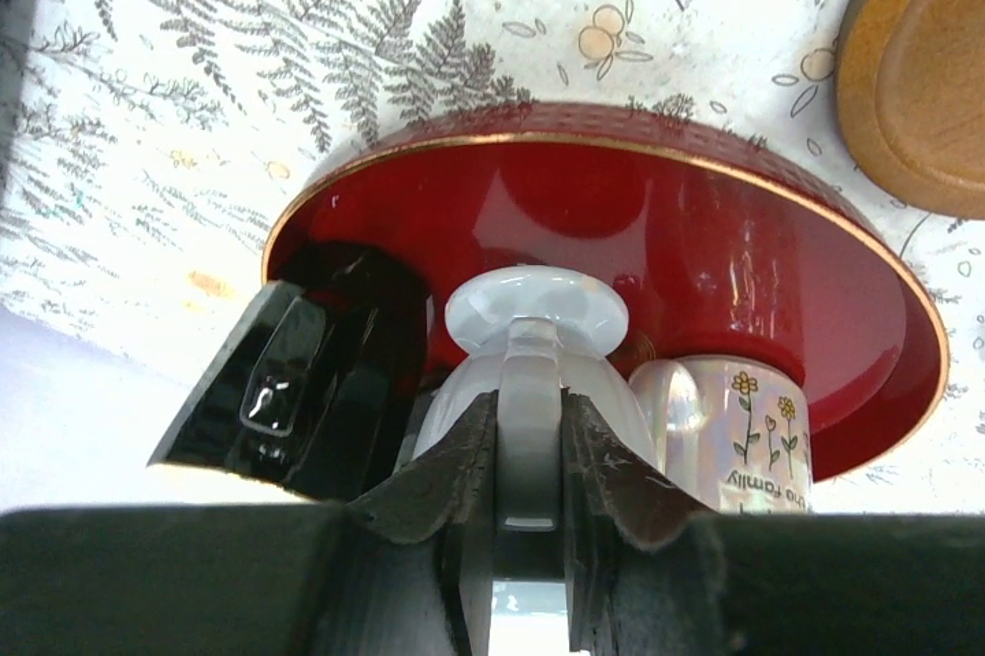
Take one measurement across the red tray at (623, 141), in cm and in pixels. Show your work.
Actual span ≈ 22.5 cm
Edge pixels: (318, 179), (947, 354)
Span in pixels = √((947 − 318)² + (354 − 179)²) = 653 px
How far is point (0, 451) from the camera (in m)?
0.380
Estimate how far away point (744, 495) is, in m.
0.240
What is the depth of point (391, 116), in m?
0.200
